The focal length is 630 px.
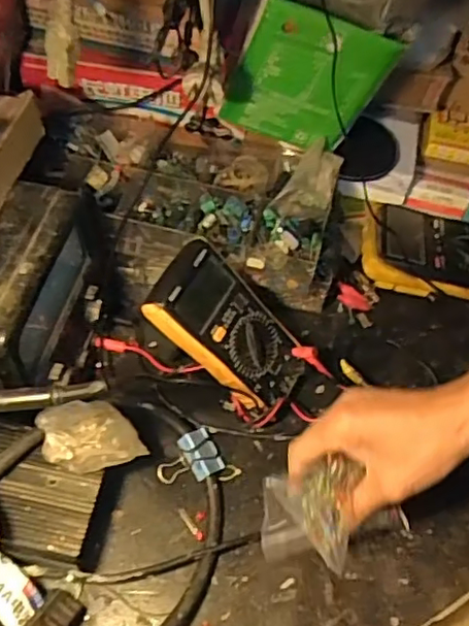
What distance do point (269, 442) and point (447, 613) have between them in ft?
0.662

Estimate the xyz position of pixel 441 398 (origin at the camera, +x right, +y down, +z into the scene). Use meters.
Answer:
(0.146, 0.061, 0.443)

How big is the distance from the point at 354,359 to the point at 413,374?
6.0cm

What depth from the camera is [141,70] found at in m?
0.665

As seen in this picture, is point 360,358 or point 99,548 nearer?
point 99,548

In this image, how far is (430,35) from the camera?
640 mm

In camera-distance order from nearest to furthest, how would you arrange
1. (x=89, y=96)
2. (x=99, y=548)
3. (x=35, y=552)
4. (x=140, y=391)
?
1. (x=35, y=552)
2. (x=99, y=548)
3. (x=140, y=391)
4. (x=89, y=96)

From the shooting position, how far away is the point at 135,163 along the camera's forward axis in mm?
642

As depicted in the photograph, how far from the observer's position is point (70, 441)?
483 mm

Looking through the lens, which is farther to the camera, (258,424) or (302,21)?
(258,424)

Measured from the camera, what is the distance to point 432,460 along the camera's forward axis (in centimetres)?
43.2

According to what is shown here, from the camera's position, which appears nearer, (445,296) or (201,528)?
(201,528)

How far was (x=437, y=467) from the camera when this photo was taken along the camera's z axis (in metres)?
0.432

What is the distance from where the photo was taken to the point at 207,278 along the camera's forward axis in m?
0.557

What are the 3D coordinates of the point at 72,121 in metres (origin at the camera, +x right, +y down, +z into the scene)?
(-0.164, -0.193, 0.641)

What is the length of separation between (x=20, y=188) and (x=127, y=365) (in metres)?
0.205

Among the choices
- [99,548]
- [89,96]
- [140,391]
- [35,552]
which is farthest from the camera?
[89,96]

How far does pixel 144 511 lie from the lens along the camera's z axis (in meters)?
0.549

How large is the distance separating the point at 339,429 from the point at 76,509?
0.706ft

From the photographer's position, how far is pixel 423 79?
25.48 inches

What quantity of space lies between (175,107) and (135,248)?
178 millimetres

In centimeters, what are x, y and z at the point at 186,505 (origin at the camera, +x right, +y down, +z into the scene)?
(-4.3, 17.2, 55.3)

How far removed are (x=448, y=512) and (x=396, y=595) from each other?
0.292 feet
